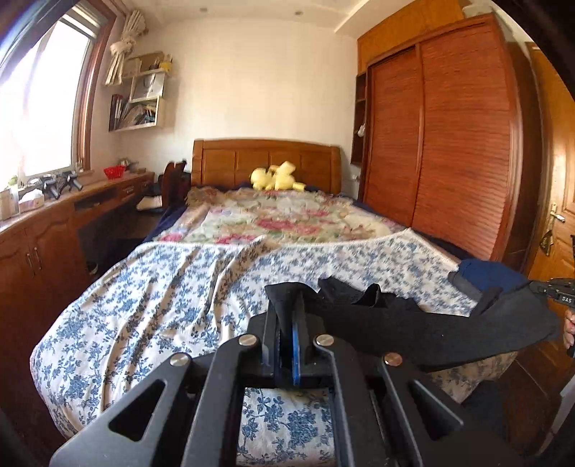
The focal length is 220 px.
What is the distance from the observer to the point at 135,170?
5.902ft

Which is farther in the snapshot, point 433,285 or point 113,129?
point 113,129

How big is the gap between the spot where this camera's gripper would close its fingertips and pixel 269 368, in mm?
64

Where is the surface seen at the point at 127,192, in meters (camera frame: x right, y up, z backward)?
(-1.251, 0.365, -1.387)

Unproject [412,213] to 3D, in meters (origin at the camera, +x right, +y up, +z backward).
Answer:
(0.839, 0.168, -1.302)

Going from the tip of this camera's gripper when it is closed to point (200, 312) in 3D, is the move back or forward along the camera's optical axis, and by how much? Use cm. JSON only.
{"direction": "forward", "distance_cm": 36.1}

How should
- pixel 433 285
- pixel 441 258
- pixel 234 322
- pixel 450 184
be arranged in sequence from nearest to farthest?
pixel 234 322 < pixel 433 285 < pixel 441 258 < pixel 450 184

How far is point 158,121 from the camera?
5.140 ft

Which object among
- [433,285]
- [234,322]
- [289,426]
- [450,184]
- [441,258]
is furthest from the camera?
[450,184]

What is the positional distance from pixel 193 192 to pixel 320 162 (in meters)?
1.241

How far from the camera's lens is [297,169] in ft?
6.746

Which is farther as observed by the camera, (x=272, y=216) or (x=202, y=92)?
(x=202, y=92)

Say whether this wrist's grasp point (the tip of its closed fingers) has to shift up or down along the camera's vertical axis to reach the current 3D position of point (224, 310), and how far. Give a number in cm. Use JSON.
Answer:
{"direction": "down", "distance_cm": 14.7}

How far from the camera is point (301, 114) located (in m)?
1.968

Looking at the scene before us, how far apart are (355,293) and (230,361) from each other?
1.922 ft

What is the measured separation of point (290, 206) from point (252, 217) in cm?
42.0

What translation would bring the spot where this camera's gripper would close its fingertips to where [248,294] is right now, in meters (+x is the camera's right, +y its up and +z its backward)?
(-0.106, -0.122, -0.473)

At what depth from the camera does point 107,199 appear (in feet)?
3.691

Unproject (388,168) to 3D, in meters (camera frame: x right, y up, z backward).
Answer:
(0.802, 0.557, -1.547)

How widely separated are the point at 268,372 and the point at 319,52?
2.654 meters

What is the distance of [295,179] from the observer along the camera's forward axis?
2.067m

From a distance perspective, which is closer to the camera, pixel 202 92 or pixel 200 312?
pixel 200 312

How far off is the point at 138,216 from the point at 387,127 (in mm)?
2059

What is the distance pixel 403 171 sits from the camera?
1370mm

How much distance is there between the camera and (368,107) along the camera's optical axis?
1634 mm

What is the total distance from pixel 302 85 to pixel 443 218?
1817mm

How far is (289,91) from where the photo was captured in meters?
1.851
